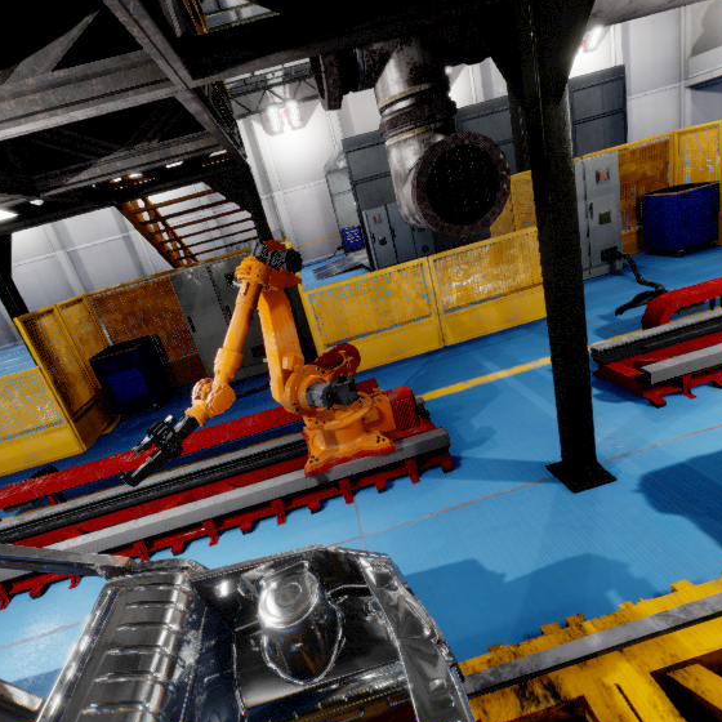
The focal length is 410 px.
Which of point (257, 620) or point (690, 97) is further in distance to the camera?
point (690, 97)

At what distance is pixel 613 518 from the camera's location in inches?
121

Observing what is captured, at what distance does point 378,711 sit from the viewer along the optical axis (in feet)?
5.85

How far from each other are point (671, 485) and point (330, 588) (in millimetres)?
2752

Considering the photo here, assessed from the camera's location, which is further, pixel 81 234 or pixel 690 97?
pixel 690 97

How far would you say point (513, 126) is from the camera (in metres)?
8.89

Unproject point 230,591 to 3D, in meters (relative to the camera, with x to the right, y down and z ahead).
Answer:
(-0.58, 1.00, 1.82)

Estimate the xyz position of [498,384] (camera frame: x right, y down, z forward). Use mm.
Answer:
(1710, 286, 5259)

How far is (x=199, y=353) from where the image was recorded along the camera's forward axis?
24.6 feet

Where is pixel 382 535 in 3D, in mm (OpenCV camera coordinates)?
(166, 1417, 3435)

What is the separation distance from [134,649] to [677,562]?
3023mm

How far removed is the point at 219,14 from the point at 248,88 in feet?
26.1

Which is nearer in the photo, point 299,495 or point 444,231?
point 444,231

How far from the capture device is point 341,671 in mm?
1794

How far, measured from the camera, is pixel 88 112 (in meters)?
2.23

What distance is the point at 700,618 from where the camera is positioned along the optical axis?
2142mm

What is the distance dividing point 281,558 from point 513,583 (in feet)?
5.64

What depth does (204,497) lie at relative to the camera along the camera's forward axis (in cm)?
439

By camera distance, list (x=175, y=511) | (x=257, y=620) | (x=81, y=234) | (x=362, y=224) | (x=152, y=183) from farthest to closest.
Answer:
(x=81, y=234) → (x=362, y=224) → (x=152, y=183) → (x=175, y=511) → (x=257, y=620)

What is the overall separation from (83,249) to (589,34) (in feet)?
96.3

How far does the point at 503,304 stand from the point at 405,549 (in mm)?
4698

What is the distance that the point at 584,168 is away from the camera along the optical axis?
7516 millimetres

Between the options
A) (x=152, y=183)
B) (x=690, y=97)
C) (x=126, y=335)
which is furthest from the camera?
(x=690, y=97)
